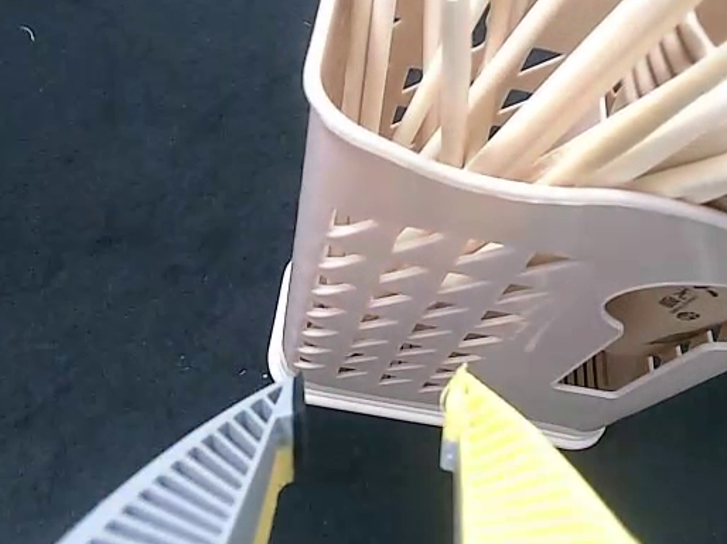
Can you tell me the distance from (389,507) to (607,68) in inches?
6.99

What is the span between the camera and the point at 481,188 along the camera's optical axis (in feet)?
0.41

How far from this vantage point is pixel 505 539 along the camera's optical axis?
0.277ft

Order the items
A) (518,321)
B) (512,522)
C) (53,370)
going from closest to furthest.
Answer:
(512,522) → (518,321) → (53,370)

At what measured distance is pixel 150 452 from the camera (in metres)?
0.23

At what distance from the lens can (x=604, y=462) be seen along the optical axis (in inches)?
10.51

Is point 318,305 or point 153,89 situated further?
point 153,89

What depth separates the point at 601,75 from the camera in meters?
0.12

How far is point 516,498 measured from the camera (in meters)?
0.09

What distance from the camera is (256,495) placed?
98 mm

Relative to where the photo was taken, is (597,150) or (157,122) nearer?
(597,150)

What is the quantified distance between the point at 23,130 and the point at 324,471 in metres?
0.19

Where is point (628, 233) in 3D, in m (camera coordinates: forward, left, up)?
(0.132, -0.053, 0.008)

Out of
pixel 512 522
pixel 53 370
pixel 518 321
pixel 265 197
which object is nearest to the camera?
pixel 512 522

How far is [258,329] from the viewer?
0.26 m

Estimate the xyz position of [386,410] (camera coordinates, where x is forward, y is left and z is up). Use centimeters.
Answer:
(25.1, -0.9, -5.4)

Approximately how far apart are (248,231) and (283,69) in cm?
9.1

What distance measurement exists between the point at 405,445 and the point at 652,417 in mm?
110

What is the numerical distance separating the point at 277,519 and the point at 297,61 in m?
0.21

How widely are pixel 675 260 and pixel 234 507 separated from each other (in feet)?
0.34

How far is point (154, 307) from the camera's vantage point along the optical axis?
252 mm

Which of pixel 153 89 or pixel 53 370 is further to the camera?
pixel 153 89

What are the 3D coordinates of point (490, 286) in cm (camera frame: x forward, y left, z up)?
(15.8, -3.1, -0.3)
